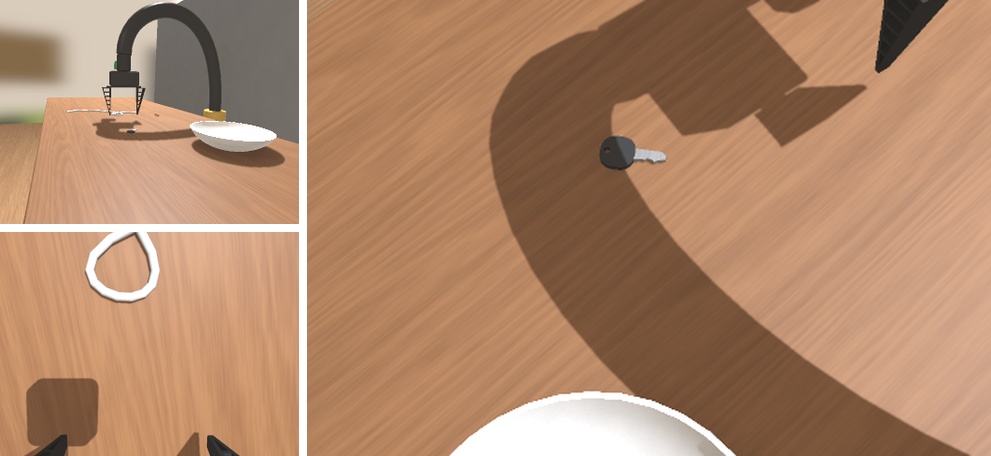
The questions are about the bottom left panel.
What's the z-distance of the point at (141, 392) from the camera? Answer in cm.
It's 18.1 cm away.

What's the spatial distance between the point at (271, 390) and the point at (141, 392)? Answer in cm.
Looks like 8.7 cm.

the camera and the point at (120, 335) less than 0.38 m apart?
Yes.

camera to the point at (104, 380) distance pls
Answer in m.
Approximately 0.177 m.

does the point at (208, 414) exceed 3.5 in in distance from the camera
Yes.

